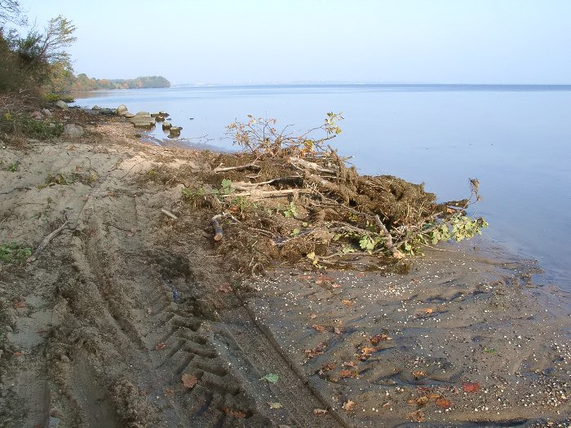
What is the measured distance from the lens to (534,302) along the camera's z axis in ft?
18.2

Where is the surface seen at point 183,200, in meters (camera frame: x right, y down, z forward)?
(-1.77, -0.23, 7.84)

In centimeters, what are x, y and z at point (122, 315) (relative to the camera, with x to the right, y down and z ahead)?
(-161, 101, 444)

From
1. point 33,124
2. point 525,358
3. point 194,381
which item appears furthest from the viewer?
point 33,124

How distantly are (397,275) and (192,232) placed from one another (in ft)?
9.98

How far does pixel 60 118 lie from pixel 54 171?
8.12 meters

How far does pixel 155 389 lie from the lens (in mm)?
3469

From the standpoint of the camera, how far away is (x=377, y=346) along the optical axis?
4.34m

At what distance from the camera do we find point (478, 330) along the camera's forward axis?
4.72 m

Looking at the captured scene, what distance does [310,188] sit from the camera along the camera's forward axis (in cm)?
805

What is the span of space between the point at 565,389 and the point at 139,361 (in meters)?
3.62

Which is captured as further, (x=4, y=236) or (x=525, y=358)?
(x=4, y=236)

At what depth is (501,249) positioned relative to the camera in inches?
291

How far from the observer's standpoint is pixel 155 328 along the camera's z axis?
14.1 feet

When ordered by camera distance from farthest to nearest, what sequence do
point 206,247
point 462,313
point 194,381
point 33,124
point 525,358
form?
point 33,124 → point 206,247 → point 462,313 → point 525,358 → point 194,381

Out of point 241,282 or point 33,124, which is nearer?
point 241,282

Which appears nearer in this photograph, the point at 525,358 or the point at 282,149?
the point at 525,358

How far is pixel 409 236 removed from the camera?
6613 mm

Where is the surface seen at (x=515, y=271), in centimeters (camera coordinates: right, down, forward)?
(333, 83, 651)

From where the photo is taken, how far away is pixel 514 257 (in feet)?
23.3

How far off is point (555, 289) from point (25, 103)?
17.4m

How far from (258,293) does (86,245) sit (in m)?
2.42

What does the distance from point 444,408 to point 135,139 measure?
562 inches
